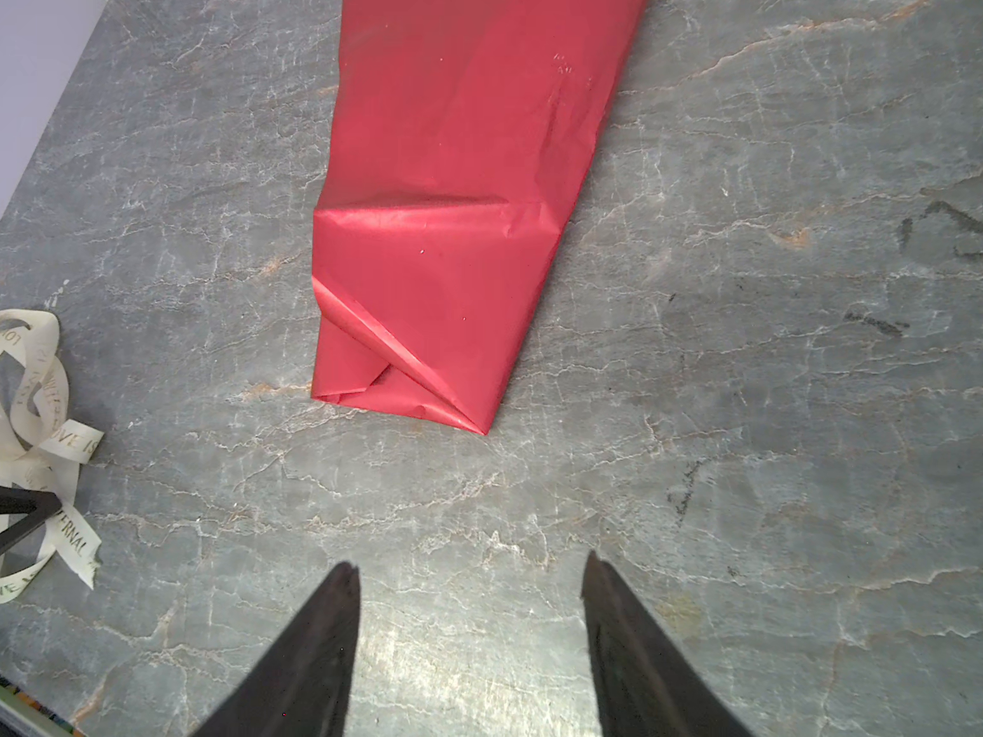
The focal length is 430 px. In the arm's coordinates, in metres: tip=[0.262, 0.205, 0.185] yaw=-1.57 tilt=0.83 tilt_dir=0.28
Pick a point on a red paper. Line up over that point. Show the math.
Red paper: at (483, 63)
Going straight down, the gripper lands at: (551, 526)
Error right in the image ≈ -0.021 m
Error up in the image ≈ 0.271 m
Image right, in the arm's axes = (cos(yaw), sin(yaw)) = (cos(-1.57), sin(-1.57)) = (0.001, -1.000)
Image up, in the arm's axes = (-sin(yaw), cos(yaw)) = (1.000, 0.001)
Move = error right · image right + error up · image up = -0.021 · (0.001, -1.000) + 0.271 · (1.000, 0.001) = (0.271, 0.021) m
Goal = tip + move = (0.262, 0.205) + (0.271, 0.021) = (0.533, 0.226) m
Length of the move = √(0.271² + 0.021²) = 0.272 m
Already lined up (within 0.02 m)? 0.272 ≥ 0.02, so no
